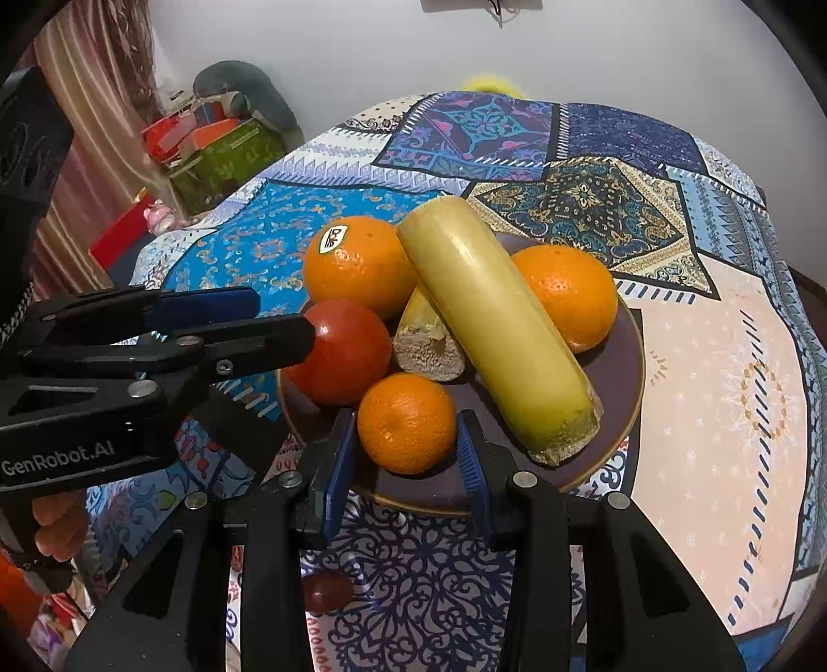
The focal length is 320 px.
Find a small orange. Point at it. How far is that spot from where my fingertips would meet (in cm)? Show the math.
Where the fingertips would meet: at (406, 431), depth ≈ 12.9 cm
Small orange: at (405, 424), depth ≈ 10.5 cm
Forward = object depth - fingertip depth = 10.5 - 12.9 = -2.4 cm
Right of the fingertips ≈ -0.1 cm
Down from the fingertips ≈ -0.9 cm
Total distance = √(forward² + right² + down²) = √((-2.4)² + (-0.1)² + (-0.9)²) = 2.6 cm
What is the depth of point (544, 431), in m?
0.10
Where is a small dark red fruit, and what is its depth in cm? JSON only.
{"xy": [326, 592], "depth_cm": 9.8}
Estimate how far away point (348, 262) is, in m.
0.15
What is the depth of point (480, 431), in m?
0.10
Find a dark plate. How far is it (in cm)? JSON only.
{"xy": [633, 362], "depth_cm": 12.4}
